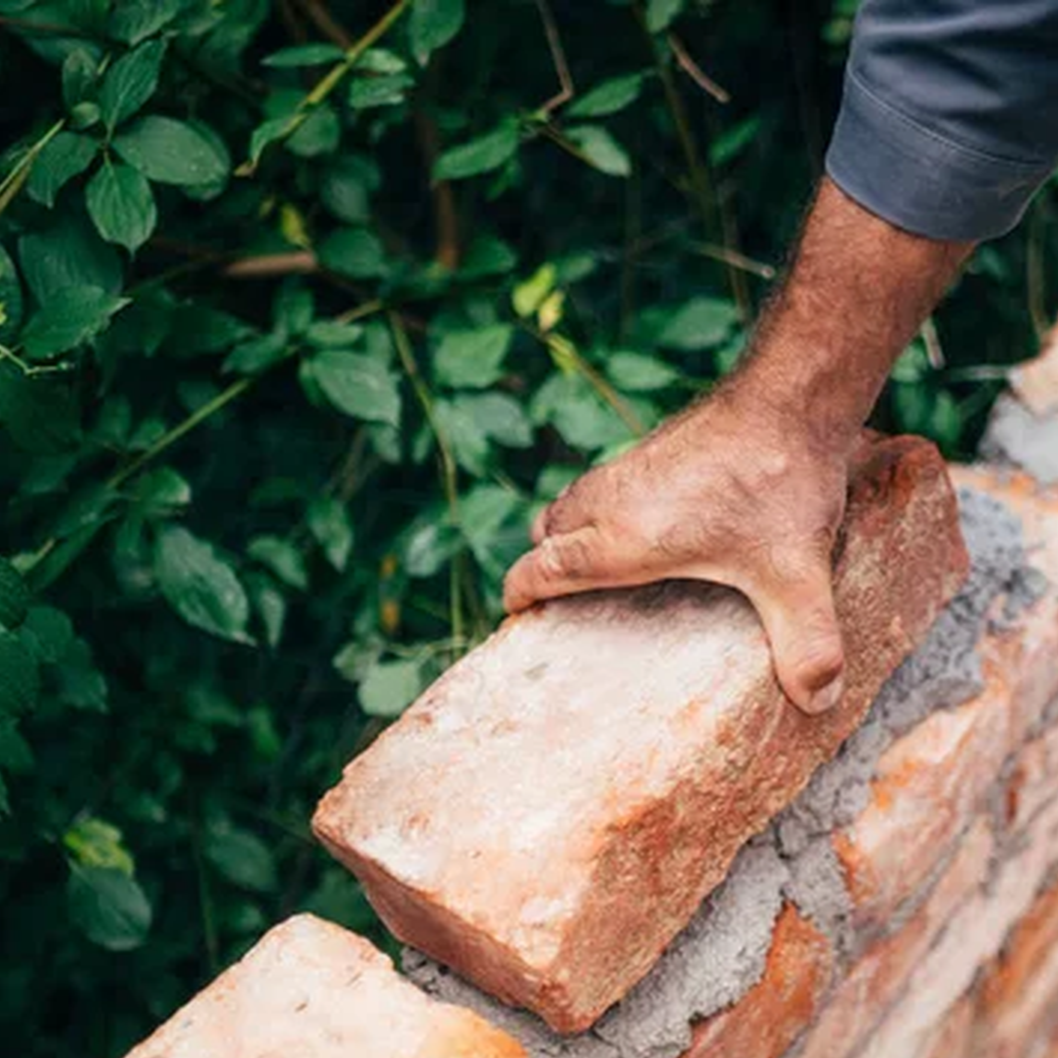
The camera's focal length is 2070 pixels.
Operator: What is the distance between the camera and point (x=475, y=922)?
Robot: Estimated at 59.6 cm.
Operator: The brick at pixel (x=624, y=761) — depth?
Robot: Around 61.8 cm.
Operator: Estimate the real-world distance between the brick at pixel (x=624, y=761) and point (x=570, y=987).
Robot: It comes to 6.8 cm.
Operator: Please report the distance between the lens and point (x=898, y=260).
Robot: It's about 63.6 cm away.
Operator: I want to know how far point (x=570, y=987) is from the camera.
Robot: Roughly 60.3 cm.
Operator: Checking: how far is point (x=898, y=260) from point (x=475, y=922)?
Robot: Somewhere around 23.6 cm.
